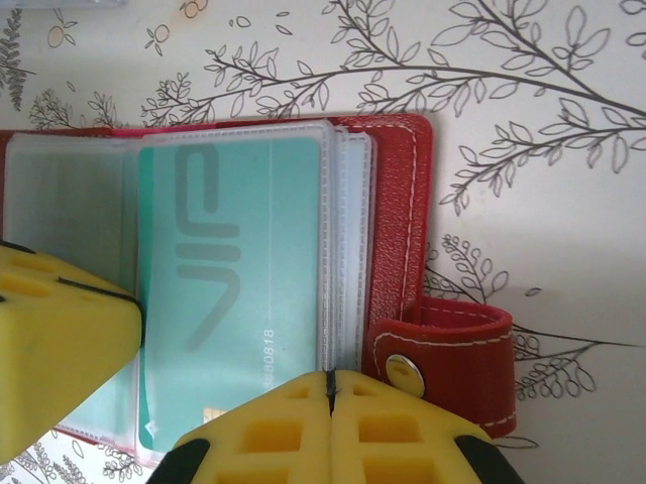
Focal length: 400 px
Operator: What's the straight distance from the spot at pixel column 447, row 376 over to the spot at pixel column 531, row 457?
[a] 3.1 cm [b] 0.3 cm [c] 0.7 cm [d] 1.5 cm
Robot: [a]
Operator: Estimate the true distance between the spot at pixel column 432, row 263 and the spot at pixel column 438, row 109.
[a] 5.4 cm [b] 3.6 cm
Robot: [b]
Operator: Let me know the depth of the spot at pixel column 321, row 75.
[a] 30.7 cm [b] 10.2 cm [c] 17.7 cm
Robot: [b]
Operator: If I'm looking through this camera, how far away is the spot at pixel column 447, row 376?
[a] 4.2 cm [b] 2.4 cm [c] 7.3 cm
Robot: [c]
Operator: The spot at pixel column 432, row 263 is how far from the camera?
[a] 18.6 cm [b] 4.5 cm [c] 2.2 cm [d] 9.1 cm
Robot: [d]
